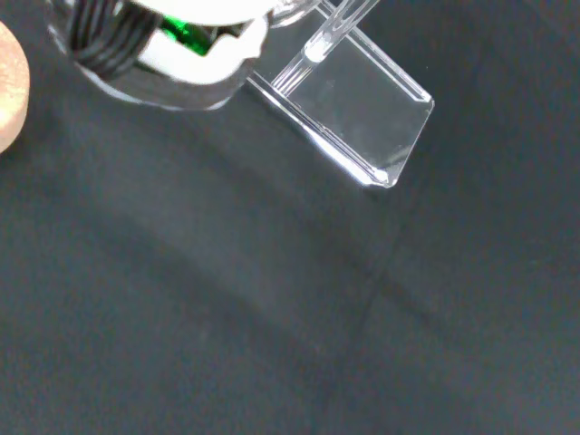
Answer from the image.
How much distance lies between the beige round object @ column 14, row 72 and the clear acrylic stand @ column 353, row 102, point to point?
approx 21.7 centimeters

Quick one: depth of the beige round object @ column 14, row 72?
The beige round object @ column 14, row 72 sits about 26.1 centimeters away.

